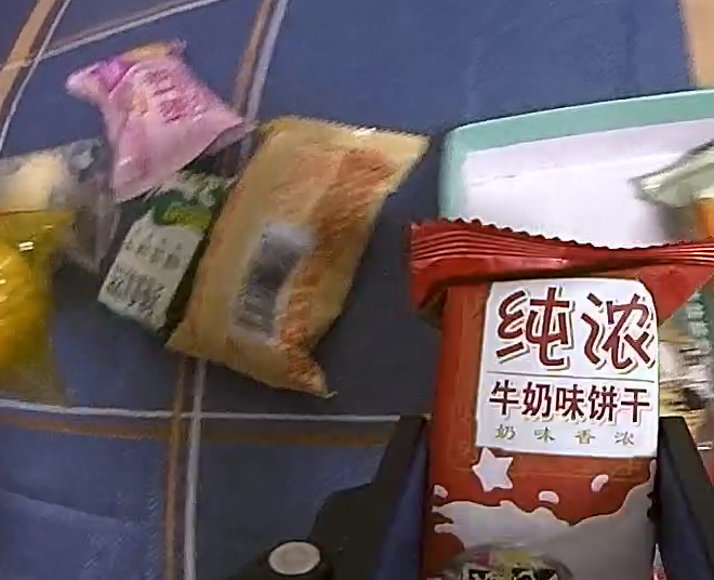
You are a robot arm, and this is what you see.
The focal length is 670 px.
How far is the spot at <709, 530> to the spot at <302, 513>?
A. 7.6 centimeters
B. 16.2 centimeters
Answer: B. 16.2 centimeters
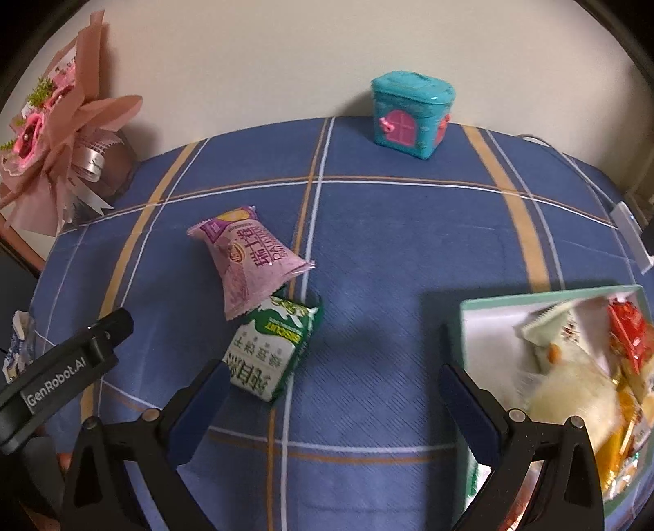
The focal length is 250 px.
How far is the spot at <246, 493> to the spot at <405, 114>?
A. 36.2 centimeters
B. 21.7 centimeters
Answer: A. 36.2 centimeters
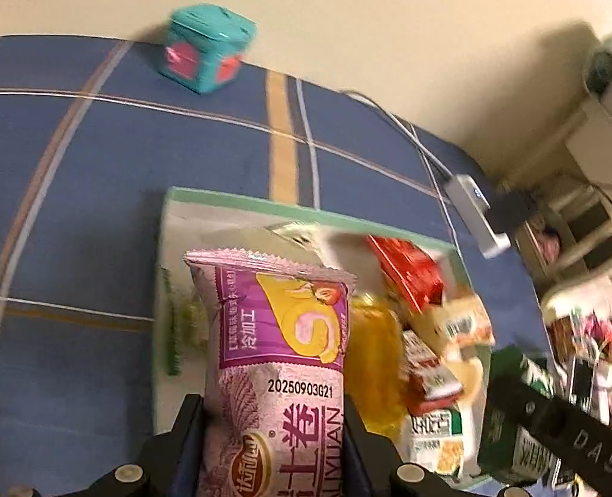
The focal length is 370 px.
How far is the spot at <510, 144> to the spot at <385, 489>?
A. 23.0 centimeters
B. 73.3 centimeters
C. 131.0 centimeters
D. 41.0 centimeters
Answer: B. 73.3 centimeters
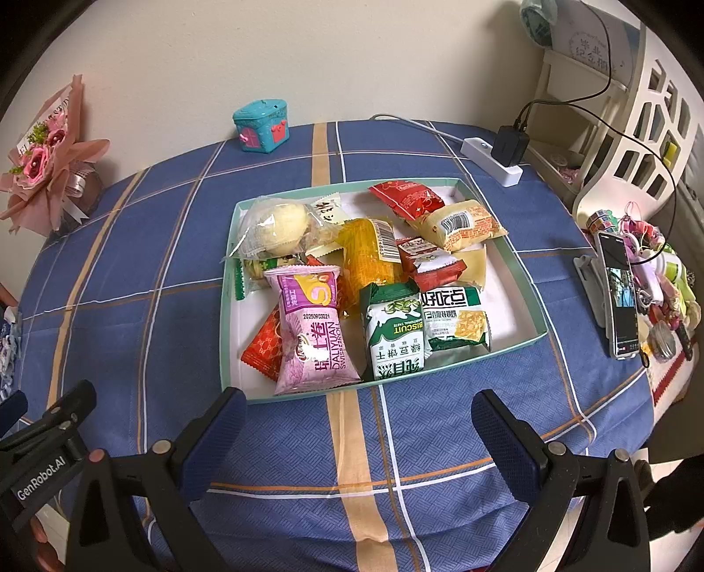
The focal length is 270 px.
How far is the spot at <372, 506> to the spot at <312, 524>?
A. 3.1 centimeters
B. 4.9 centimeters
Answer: B. 4.9 centimeters
